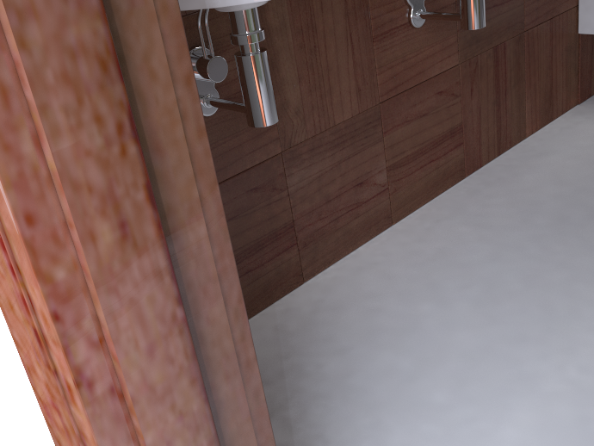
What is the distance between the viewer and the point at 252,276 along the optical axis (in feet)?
5.23

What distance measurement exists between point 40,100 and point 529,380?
107cm

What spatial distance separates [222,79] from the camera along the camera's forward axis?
1352mm

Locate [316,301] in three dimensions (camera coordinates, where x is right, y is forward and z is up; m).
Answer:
(0.04, 1.64, -0.17)

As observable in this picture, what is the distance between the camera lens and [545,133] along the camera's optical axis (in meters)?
2.28

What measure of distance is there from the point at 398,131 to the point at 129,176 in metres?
1.37

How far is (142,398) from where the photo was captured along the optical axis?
1.84ft

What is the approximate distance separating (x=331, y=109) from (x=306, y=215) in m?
0.24

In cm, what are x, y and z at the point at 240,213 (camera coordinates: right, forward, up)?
(-11, 153, 2)

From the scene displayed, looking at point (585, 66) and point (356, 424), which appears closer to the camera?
point (356, 424)

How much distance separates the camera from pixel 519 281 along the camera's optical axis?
159 cm

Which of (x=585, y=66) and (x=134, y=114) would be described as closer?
(x=134, y=114)

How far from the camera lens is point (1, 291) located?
55cm

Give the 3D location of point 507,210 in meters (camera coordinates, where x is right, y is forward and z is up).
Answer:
(0.52, 1.88, 0.03)

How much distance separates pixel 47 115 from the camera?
46cm

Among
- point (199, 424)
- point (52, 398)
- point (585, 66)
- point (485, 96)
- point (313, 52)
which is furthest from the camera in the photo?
point (585, 66)

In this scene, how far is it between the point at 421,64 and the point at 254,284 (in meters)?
0.68

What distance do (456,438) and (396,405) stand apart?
0.13 m

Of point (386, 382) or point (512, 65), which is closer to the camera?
point (386, 382)

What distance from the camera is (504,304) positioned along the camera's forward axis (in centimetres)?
152

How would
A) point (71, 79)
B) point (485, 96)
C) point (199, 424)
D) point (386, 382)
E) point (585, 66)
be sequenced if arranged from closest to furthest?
point (71, 79), point (199, 424), point (386, 382), point (485, 96), point (585, 66)

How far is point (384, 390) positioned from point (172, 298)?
0.86 m

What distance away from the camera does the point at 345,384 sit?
4.51 ft
